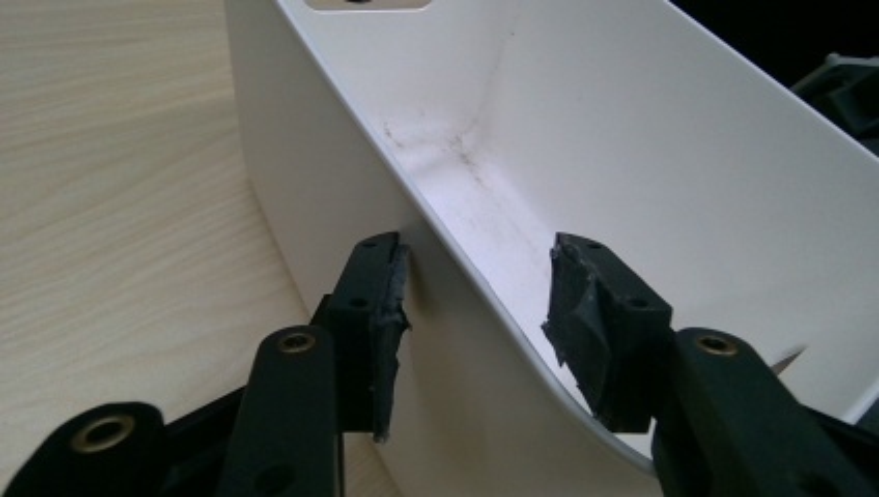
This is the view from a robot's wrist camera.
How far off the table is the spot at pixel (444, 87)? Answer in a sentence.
Its height is 0.05m.
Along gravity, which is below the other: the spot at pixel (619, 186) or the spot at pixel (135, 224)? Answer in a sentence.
The spot at pixel (135, 224) is lower.
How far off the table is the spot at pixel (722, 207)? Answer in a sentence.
It's 0.08m up.
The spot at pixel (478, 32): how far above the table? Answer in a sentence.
Its height is 0.08m.
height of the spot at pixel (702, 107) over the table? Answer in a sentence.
It's 0.11m up.
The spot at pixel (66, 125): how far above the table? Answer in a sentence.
It's 0.00m up.
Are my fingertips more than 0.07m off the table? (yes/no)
yes
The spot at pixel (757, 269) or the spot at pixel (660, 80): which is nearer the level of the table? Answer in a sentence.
It's the spot at pixel (757, 269).
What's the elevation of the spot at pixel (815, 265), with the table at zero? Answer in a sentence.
Its height is 0.09m.
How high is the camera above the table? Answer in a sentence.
It's 0.21m up.
